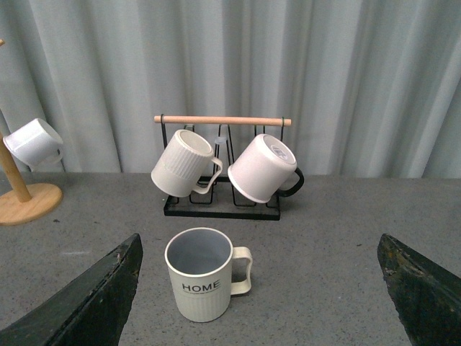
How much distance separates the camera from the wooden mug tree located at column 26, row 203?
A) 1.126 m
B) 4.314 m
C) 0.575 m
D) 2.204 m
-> C)
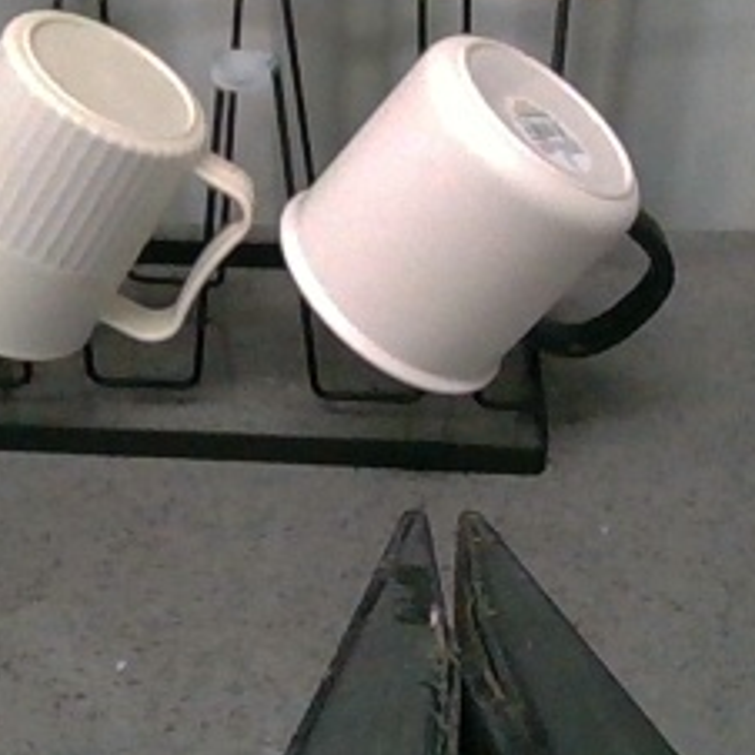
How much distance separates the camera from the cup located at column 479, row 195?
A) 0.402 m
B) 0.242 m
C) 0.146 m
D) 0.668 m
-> A)
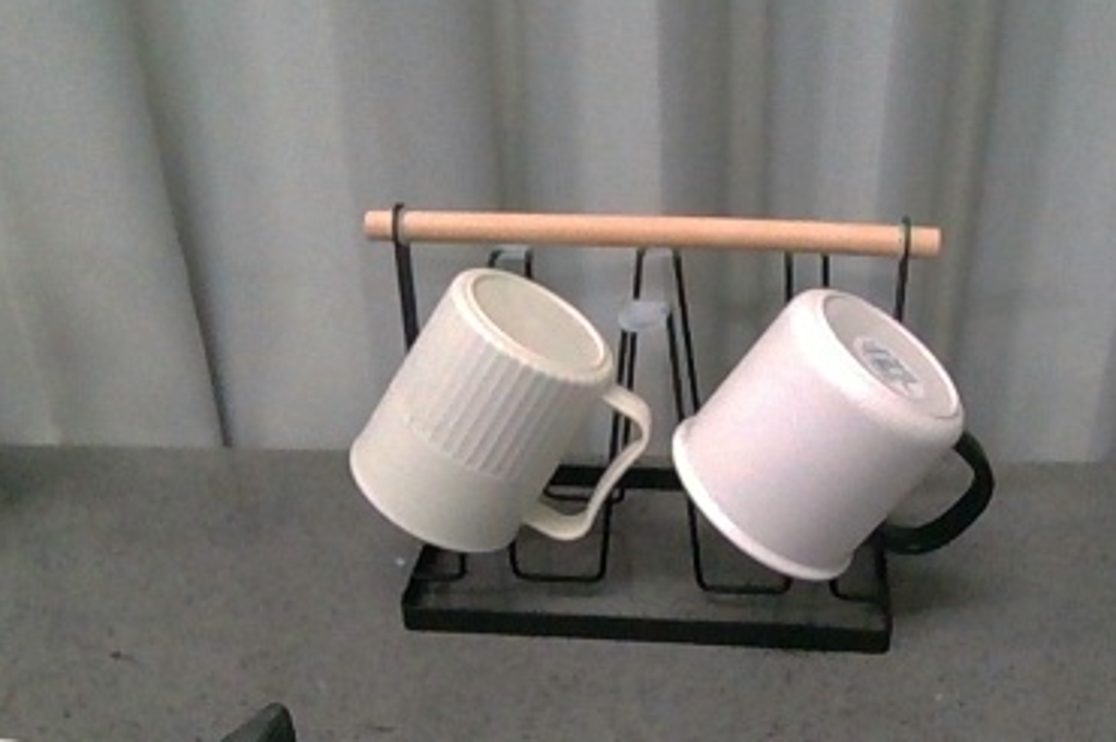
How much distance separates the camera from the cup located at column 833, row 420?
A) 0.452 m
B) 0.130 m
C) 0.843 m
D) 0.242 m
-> A)
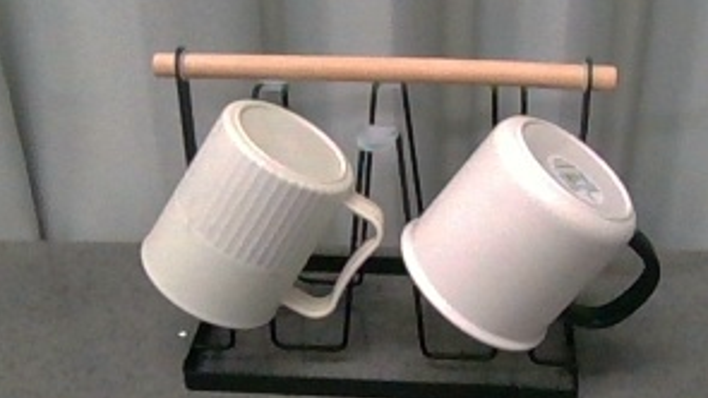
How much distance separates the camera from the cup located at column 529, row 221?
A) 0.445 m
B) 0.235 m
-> A)
